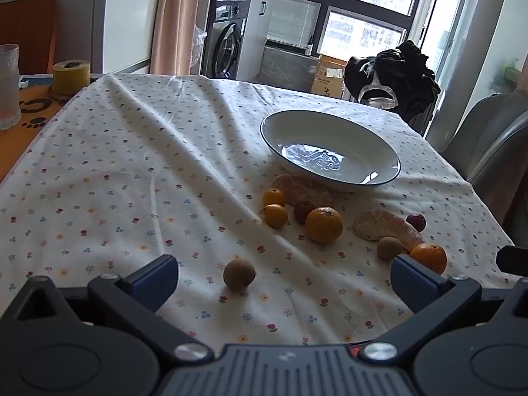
<question>After a horizontal flip of this frame, like a selfie preview, where would the yellow tape roll @ (71, 75) appear: right or left?</question>
<answer>right</answer>
<question>Which side edge of the image is the yellow tape roll @ (71, 75) close to, right or left?</question>
<answer>left</answer>
